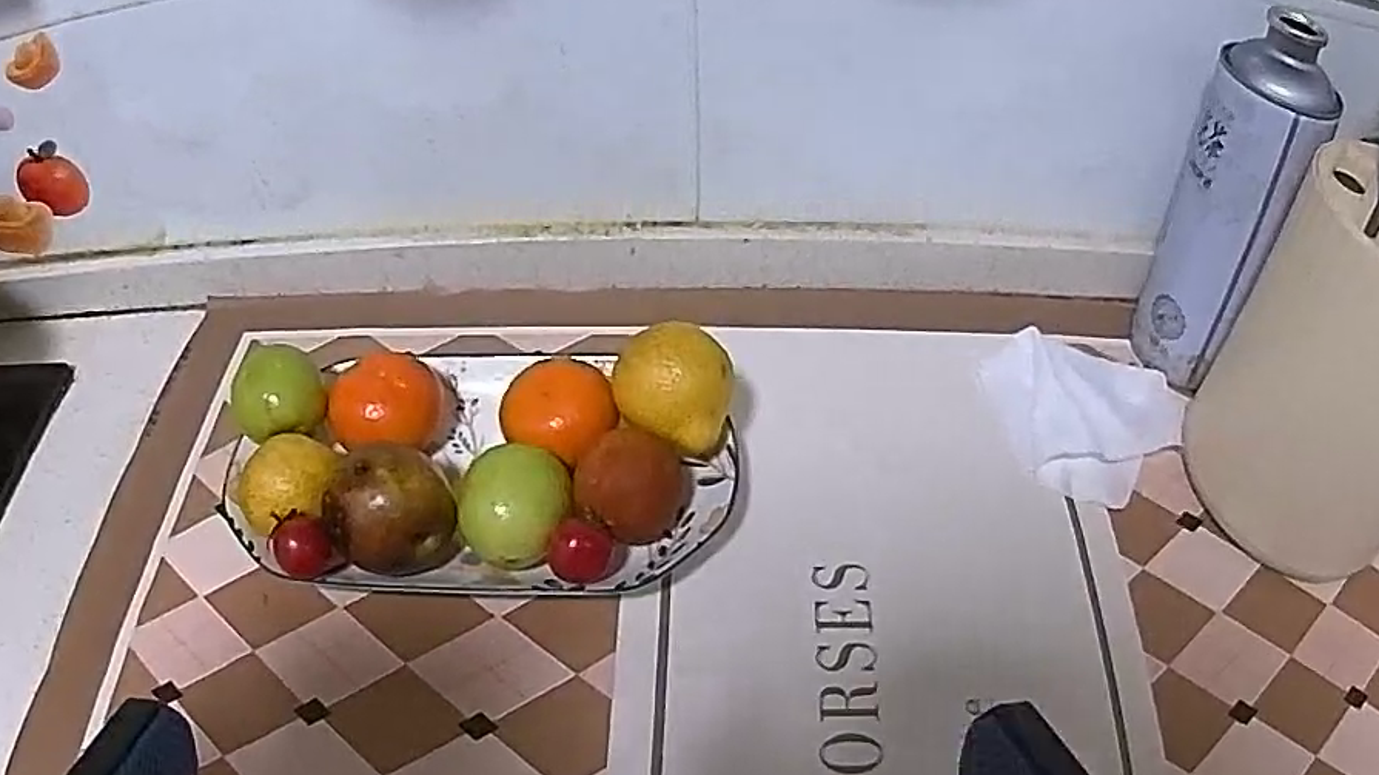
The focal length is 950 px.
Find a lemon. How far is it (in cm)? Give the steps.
Position in the image: (671, 376)
Opposite edges: (621, 351), (726, 410)
Apparent size = sqrt((726 - 621)^2 + (410 - 351)^2) = 120 px
True size: about 6.0 cm
Depth = focal length * true size / apparent size = 950 * 6.0 / 120 = 47.5 cm
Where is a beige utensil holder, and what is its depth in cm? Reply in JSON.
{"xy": [1355, 370], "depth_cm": 33.6}
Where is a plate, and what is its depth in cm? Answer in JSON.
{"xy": [483, 376], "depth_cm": 54.8}
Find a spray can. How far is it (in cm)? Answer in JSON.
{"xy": [1270, 105], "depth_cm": 37.4}
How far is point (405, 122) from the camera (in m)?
0.543
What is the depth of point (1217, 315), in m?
0.468
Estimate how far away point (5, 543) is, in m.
0.522
